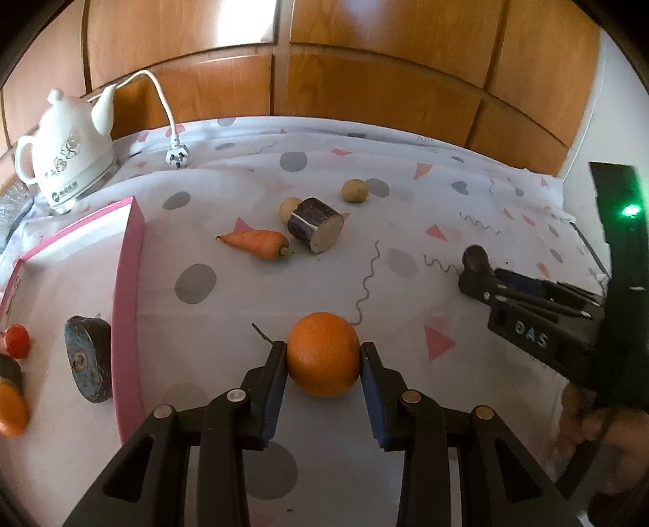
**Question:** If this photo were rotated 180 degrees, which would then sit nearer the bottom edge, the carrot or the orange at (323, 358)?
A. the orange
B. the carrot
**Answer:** B

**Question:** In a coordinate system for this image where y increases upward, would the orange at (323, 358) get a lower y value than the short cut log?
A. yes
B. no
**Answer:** A

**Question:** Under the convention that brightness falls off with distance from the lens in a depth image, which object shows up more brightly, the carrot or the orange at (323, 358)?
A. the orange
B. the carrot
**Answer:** A

